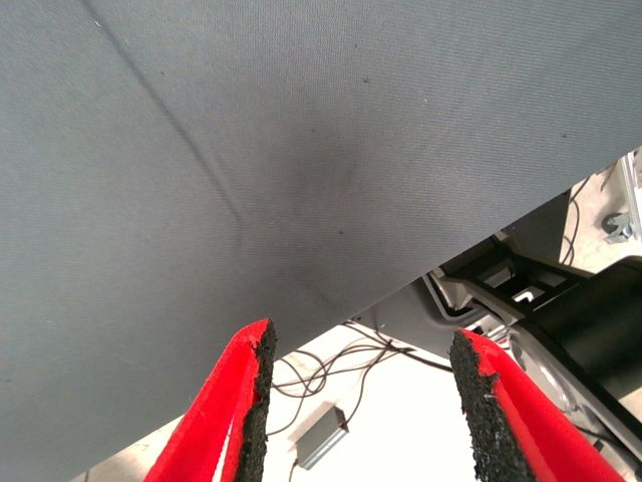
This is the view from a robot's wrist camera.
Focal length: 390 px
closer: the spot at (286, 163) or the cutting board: Not in frame.
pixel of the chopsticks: Not in this picture.
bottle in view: No.
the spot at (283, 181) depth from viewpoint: 15.4cm.
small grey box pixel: (323, 438)
